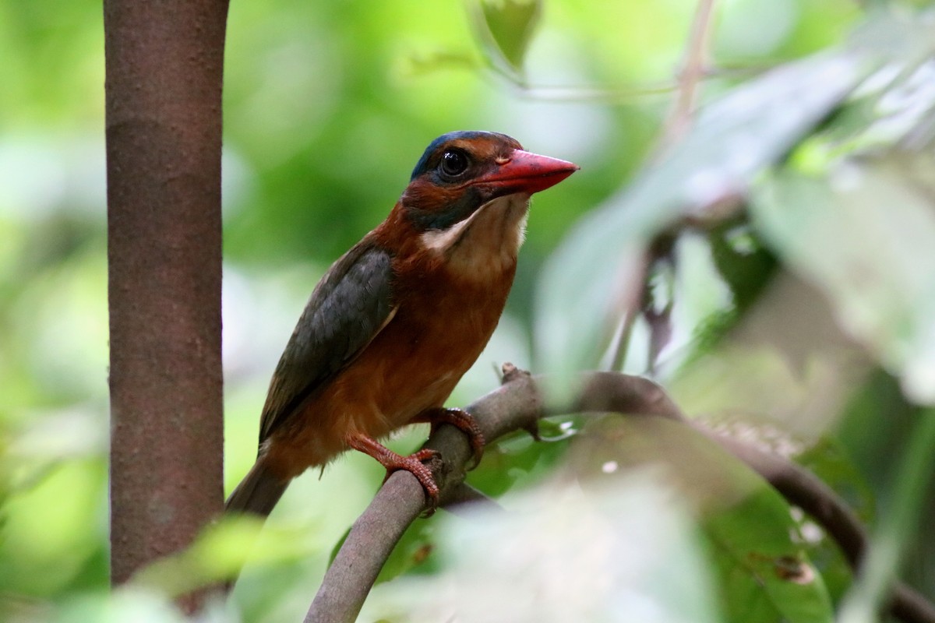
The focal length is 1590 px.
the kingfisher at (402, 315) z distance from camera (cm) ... 61
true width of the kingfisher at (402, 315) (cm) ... 7
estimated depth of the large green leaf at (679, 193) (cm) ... 43
